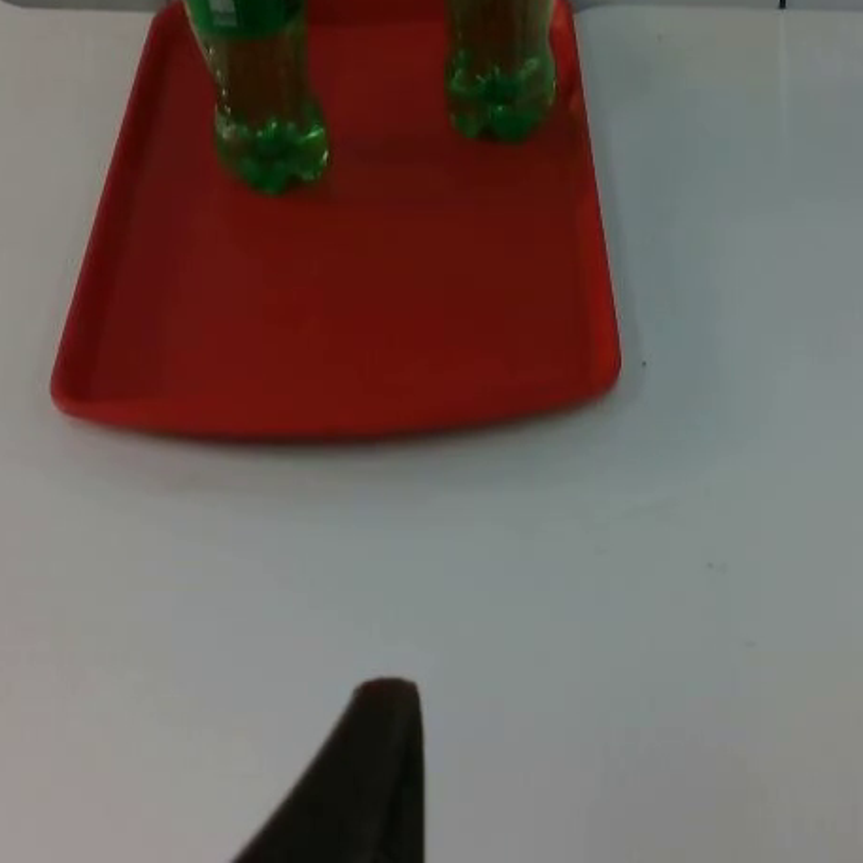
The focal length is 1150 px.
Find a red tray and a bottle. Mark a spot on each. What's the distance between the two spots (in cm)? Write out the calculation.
Red tray: pixel (425, 291), depth: about 56.1 cm
Bottle: pixel (501, 80), depth: about 61.7 cm
Gap across the image: about 12.6 cm
Depth gap = 61.7 - 56.1 = 5.6 cm
Distance = sqrt(gap across the image^2 + depth gap^2) = sqrt(12.6^2 + 5.6^2) = 13.8 cm
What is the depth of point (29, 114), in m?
0.673
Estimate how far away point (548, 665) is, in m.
0.430
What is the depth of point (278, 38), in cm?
54.8
